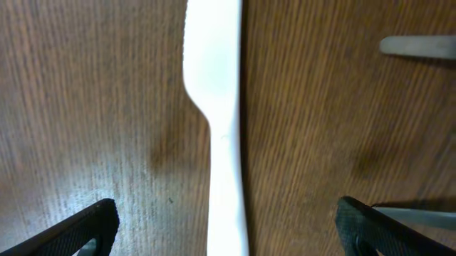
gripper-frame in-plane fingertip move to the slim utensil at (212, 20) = 5 millimetres left, 71 millimetres up
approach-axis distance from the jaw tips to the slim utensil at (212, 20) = 28 millimetres
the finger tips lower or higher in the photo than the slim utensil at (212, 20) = lower
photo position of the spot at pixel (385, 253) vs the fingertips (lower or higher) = lower
